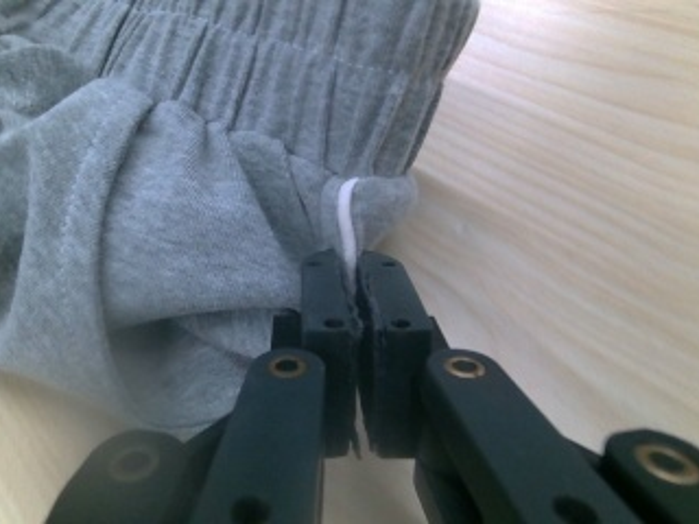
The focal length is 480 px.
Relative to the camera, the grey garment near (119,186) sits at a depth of 9 cm.
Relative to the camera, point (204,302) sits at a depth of 9 cm.
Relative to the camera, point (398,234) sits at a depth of 14 cm.
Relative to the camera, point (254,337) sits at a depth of 9 cm.
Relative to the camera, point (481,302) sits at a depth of 13 cm.
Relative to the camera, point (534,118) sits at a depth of 17 cm.
